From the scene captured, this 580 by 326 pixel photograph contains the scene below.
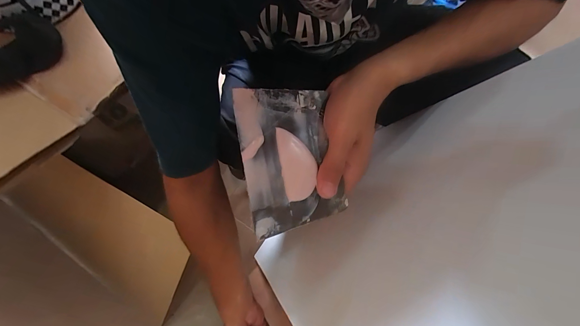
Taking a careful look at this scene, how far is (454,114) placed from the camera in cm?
29.3

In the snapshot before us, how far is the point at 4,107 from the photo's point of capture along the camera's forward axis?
344 mm

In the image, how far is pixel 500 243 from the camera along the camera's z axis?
160mm

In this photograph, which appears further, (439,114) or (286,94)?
(439,114)

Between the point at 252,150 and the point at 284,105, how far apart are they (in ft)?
0.176

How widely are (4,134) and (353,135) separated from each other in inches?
17.08

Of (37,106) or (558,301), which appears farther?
(37,106)

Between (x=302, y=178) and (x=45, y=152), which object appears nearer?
(x=302, y=178)

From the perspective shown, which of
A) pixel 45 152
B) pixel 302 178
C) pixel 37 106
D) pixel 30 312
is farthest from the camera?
pixel 30 312

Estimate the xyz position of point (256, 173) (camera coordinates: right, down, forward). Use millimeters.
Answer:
(-31, 10, 250)

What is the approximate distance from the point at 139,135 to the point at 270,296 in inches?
20.28

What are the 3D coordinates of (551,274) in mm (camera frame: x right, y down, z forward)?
(125, 54, 130)

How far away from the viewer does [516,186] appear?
0.175 meters

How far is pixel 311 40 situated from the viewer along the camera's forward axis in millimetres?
313

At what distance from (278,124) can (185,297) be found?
0.563m

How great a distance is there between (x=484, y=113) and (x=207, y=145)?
296mm

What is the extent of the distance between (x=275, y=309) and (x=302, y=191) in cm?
33.6

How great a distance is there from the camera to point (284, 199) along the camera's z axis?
252 millimetres

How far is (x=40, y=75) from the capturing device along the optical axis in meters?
0.369

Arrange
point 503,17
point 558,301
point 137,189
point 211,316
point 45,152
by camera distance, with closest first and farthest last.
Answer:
1. point 558,301
2. point 503,17
3. point 45,152
4. point 211,316
5. point 137,189

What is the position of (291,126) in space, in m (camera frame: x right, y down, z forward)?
(0.002, -0.036, 0.260)

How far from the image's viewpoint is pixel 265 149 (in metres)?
0.253

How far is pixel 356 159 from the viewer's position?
0.250m
